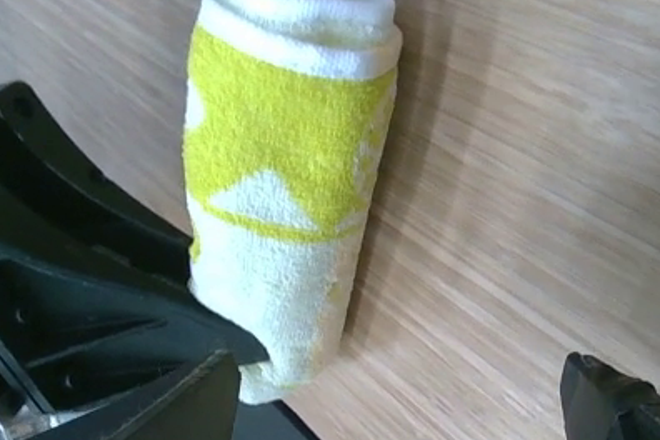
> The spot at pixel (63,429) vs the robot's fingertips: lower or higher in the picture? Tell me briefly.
The spot at pixel (63,429) is lower in the picture.
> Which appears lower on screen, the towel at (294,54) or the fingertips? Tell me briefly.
The fingertips are lower in the photo.
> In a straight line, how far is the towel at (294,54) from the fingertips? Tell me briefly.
Estimated at 81 millimetres.
